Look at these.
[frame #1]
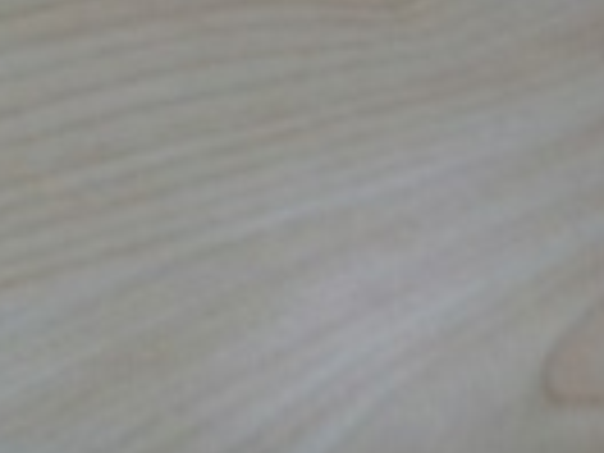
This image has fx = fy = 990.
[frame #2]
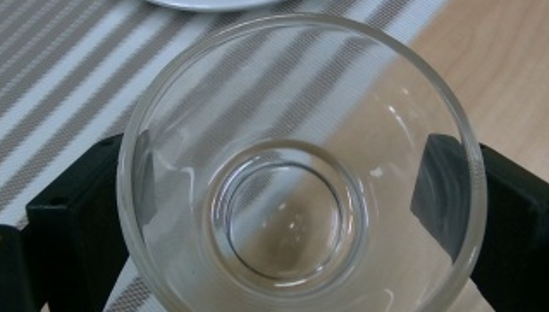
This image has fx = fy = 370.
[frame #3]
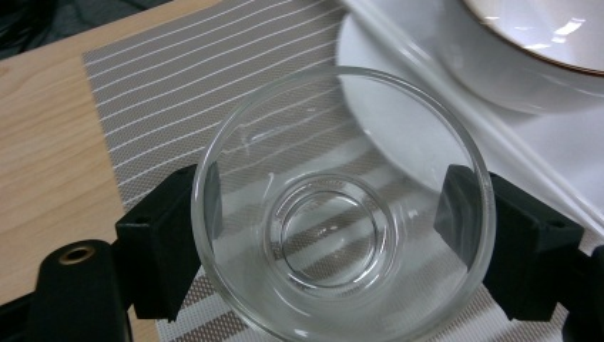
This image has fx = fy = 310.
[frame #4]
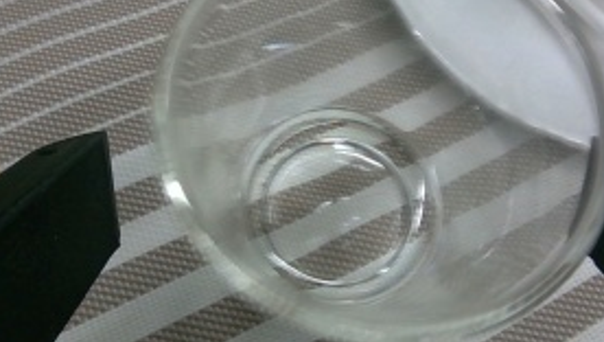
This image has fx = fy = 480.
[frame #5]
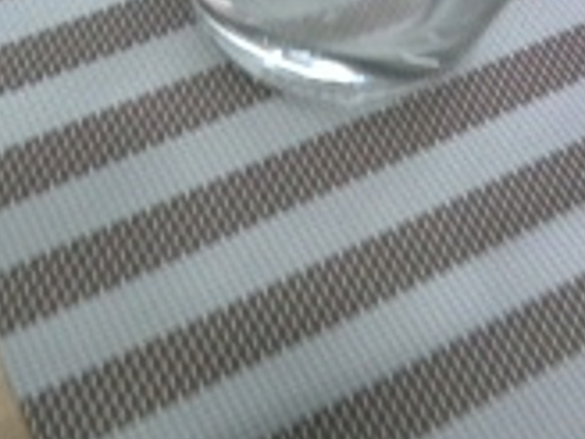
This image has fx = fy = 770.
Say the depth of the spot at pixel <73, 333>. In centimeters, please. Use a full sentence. In this image, the depth of the spot at pixel <73, 333> is roughly 13.0cm.
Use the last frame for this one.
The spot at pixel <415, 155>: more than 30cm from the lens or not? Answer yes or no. no
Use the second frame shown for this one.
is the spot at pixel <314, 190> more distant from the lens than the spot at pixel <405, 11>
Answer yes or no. no
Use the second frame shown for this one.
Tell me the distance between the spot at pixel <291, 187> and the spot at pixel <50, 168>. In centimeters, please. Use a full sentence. The Euclidean distance from the spot at pixel <291, 187> to the spot at pixel <50, 168> measures 13.4cm.
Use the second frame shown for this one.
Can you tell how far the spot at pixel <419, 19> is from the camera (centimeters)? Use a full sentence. The spot at pixel <419, 19> is at a depth of 20.7cm.
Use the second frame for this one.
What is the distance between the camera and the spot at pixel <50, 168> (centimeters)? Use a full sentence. From where the picture was taken, the spot at pixel <50, 168> is about 19.6cm away.
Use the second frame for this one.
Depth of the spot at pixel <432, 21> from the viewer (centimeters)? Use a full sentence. The spot at pixel <432, 21> appears at a camera distance of 20.6cm.
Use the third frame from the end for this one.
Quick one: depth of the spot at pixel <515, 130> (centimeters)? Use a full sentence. The camera's distance to the spot at pixel <515, 130> comes out to 17.8cm.
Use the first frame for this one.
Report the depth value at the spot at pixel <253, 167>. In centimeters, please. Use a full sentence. The spot at pixel <253, 167> has a depth from the camera of 18.6cm.
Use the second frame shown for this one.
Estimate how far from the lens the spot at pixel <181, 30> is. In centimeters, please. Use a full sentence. The distance from the camera to the spot at pixel <181, 30> is 21.3cm.
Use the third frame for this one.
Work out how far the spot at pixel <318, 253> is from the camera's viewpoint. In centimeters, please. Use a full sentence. Seen from the camera, the spot at pixel <318, 253> lies at a depth of 15.9cm.
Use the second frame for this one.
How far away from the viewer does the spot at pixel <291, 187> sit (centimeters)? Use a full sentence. The spot at pixel <291, 187> lies at roughly 16.4cm from the camera.
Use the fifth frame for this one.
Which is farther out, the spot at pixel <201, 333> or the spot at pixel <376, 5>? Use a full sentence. In terms of distance to the camera, between the spot at pixel <201, 333> and the spot at pixel <376, 5> the larger belongs to the spot at pixel <376, 5>.
